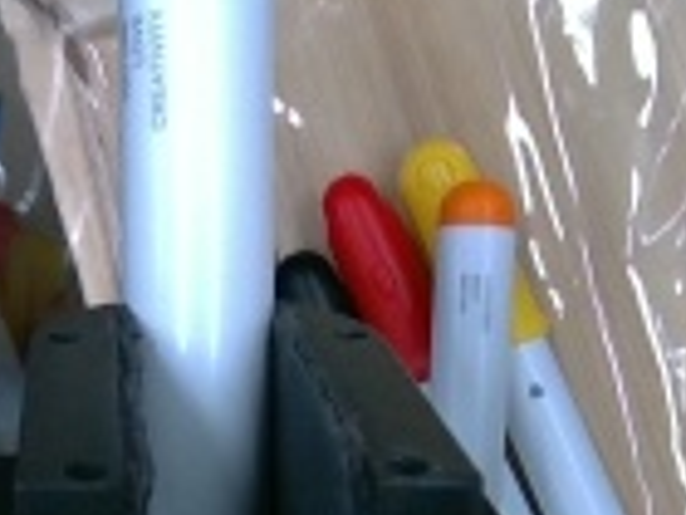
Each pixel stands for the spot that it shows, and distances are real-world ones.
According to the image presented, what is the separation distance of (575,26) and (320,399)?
7.01 inches

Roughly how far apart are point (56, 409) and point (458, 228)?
5.52 inches

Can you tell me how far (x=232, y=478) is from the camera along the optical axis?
0.105 metres

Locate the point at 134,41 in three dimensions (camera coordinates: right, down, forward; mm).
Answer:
(-22, -23, 111)

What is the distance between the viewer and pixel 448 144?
23.9 centimetres

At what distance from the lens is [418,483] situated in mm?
77

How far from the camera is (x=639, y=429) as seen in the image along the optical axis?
0.242 meters

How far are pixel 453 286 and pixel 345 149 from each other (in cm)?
4.7

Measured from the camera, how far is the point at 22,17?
24.8 centimetres

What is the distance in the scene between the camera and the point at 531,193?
247 millimetres

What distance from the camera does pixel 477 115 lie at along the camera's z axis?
0.248 metres

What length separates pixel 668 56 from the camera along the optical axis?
25.0 centimetres

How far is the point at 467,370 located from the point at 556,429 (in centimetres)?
2.4

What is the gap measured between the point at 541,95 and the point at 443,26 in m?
0.026

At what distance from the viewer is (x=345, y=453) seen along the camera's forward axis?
3.24 inches

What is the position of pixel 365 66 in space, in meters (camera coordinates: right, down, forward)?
(0.004, -0.043, 0.249)

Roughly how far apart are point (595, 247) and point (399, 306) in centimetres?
4.6

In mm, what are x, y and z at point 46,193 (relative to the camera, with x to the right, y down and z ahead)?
(-71, -16, 248)
